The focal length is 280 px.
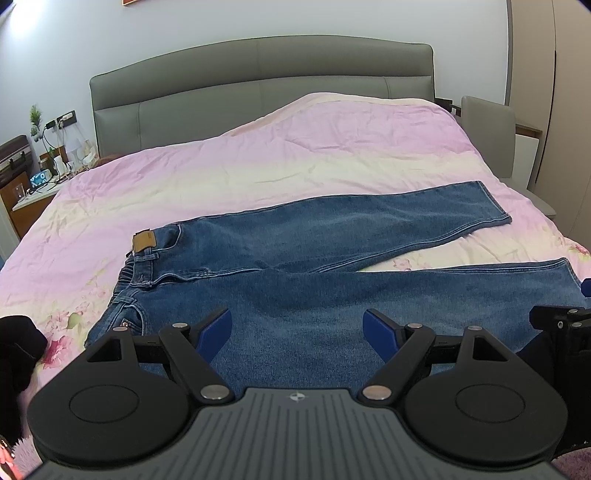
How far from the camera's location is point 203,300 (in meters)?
0.363

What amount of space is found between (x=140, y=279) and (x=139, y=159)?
0.631 m

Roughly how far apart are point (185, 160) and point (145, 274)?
0.547 m

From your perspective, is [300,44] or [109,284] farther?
[300,44]

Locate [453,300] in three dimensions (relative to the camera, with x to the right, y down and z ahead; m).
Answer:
(0.236, 0.081, 0.362)

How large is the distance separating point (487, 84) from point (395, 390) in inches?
81.82

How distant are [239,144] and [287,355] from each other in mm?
784

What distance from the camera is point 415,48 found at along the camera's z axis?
41.01 inches

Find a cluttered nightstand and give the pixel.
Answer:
(40, 177)

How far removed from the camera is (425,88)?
43.62 inches

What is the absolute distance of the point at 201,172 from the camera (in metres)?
0.738

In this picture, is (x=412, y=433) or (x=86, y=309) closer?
(x=412, y=433)

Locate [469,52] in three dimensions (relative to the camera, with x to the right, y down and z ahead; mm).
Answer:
(1094, -1245, 1140)

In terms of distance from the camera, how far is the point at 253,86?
106.6 centimetres

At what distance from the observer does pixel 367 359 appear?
0.308m

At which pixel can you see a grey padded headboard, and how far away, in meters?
(259, 85), 1.066 meters

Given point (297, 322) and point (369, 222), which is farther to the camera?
point (369, 222)

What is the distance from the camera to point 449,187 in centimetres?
61.1

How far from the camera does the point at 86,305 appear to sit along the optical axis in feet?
1.121
